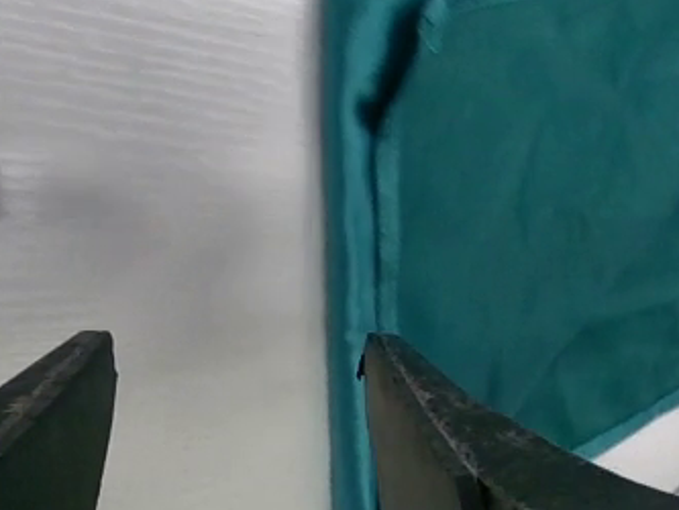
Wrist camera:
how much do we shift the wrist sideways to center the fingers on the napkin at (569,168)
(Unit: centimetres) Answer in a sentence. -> Centering the tool tip on the napkin at (569,168) calls for a sideways translation of 10.3 cm right.
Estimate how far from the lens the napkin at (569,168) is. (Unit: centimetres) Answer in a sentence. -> In camera coordinates, the napkin at (569,168) has a depth of 25.6 cm.
